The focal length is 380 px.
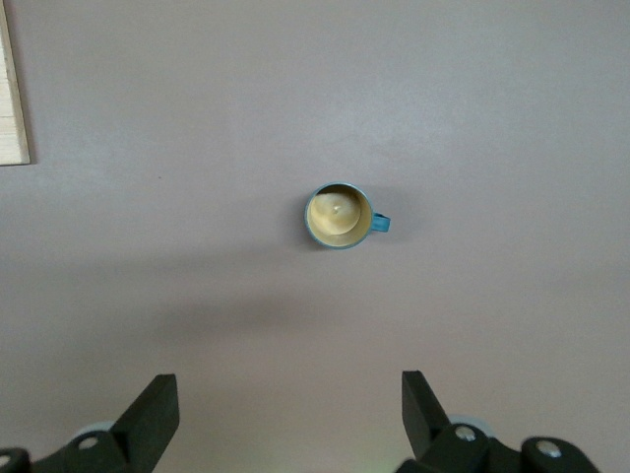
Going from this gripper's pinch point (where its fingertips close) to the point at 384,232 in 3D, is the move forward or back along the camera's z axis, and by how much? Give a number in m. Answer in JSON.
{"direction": "forward", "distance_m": 0.382}

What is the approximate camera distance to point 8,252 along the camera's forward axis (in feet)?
1.863

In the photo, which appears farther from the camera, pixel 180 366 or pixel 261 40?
pixel 180 366

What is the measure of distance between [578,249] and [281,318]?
1.489ft

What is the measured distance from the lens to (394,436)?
607 mm

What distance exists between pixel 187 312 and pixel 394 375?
0.333 metres

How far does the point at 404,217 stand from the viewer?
1.818 ft

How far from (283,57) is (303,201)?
0.655 ft

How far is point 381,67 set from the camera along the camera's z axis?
523 mm

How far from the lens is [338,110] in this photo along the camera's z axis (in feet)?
1.748

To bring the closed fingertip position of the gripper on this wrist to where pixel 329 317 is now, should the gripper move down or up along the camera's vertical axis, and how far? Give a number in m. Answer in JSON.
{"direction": "down", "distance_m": 0.061}

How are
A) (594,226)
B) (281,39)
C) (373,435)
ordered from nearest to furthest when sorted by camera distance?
(281,39), (594,226), (373,435)

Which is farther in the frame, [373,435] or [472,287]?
[373,435]

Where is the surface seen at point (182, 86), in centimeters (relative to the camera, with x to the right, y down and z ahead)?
(-18.9, -21.2, 53.0)

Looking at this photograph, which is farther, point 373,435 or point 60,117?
point 373,435

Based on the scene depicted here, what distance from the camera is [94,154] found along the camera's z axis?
545 millimetres

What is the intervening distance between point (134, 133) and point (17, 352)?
0.393 metres

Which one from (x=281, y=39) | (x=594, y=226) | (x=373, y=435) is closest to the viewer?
(x=281, y=39)

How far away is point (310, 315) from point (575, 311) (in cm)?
40.2

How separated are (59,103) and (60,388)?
17.21 inches

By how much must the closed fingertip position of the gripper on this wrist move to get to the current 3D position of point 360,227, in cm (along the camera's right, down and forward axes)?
(7.2, -7.5, 37.9)

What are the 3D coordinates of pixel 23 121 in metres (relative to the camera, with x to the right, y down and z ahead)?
(-0.417, -0.165, 0.535)

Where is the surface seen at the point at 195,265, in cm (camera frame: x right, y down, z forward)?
(-18.2, 4.1, 56.8)

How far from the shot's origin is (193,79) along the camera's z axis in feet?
1.734

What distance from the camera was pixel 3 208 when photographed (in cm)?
55.8

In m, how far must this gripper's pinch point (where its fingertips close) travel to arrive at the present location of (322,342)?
0.433

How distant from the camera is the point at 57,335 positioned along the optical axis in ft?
1.927
